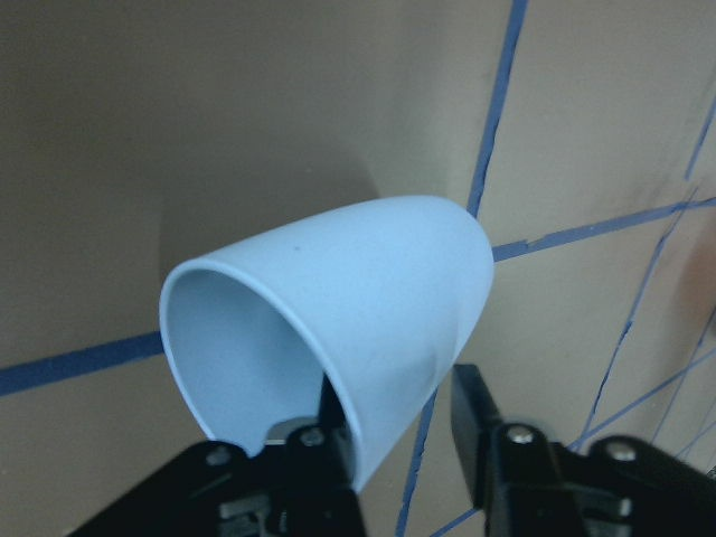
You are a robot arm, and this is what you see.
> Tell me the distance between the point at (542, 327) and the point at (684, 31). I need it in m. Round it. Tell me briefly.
Roughly 0.20 meters.
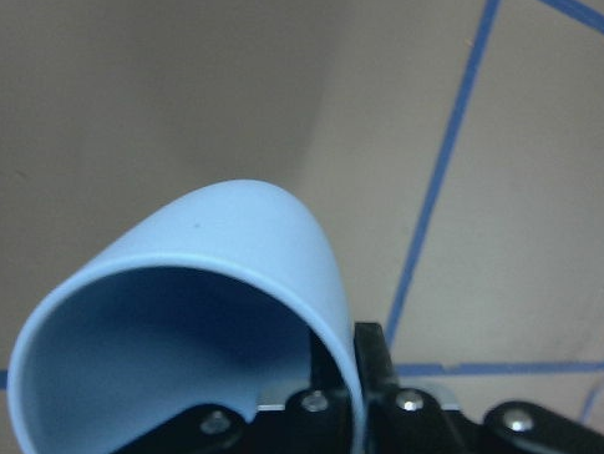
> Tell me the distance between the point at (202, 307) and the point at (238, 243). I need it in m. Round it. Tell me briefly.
Roughly 0.10 meters.
